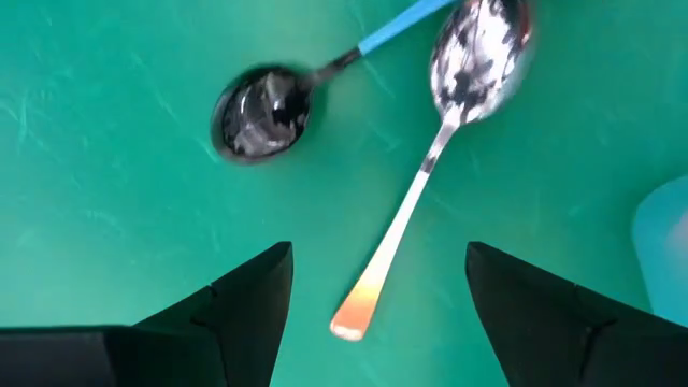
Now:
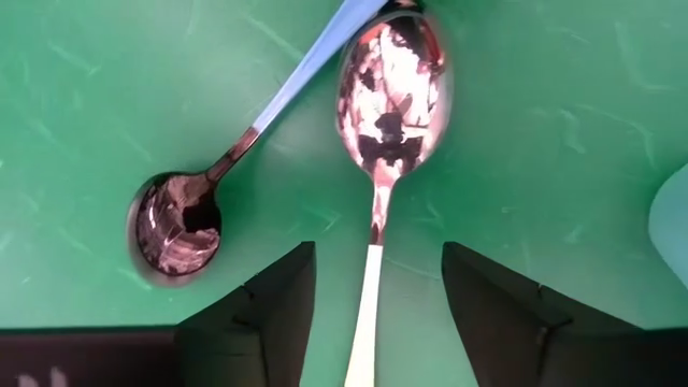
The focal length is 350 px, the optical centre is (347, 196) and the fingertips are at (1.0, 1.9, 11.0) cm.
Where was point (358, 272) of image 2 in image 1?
[400, 191]
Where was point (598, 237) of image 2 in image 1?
[592, 217]
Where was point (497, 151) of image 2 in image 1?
[544, 126]
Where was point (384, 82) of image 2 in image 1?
[473, 43]
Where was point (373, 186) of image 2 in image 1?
[441, 122]
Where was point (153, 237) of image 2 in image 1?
[237, 119]
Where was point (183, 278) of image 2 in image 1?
[246, 160]
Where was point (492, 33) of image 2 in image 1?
[575, 32]
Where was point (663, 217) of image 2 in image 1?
[647, 214]
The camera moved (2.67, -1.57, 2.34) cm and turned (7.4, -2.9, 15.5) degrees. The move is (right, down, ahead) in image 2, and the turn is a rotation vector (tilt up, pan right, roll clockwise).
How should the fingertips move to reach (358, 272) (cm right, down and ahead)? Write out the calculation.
Same point in image 1: (400, 191)
Lens distortion: small
With the camera's turn undone = (400, 191) rotated by (-7.4, 2.9, -15.5) degrees = (421, 219)
Shift in x = 421 - 358 = 63 px
Pixels from centre = 421 - 347 = 74 px
Depth = (focal length * move right - pixels from centre * move ahead) / shift = (350 * 2.67 - 74 * 2.34) / 63 = (934.5 - 173.16) / 63 = 761.34 / 63 = 12.1 cm
Right of the camera = (x - centre x) * depth / focal length = (358 - 347) * 12.1 / 350 = 0.4 cm
Down from the camera = (y - centre y) * depth / focal length = (272 - 196) * 12.1 / 350 = 2.6 cm
Offset = (right, down, depth) - fingertips = (0.4, 2.6, 12.1) - (1.0, 1.9, 11.0) = (-0.6, 0.7, 1.1) cm
Between the fingers? maybe
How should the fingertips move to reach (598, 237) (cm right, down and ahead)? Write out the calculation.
Same point in image 1: (592, 217)
Lens distortion: small
With the camera's turn undone = (592, 217) rotated by (-7.4, 2.9, -15.5) degrees = (623, 192)
Shift in y = 192 - 237 = -45 px
Pixels from centre = 192 - 196 = -4 px
Depth = (focal length * move down - pixels from centre * move ahead) / shift = (350 * (-1.57) - (-4) * 2.34) / (-45) = (-549.5 - (-9.36)) / (-45) = -540.14 / (-45) = 12.0 cm
Right of the camera = (x - centre x) * depth / focal length = (598 - 347) * 12.0 / 350 = 8.6 cm
Down from the camera = (y - centre y) * depth / focal length = (237 - 196) * 12.0 / 350 = 1.4 cm
Offset = (right, down, depth) - fingertips = (8.6, 1.4, 12.0) - (1.0, 1.9, 11.0) = (7.6, -0.5, 1.0) cm
Between the fingers? no
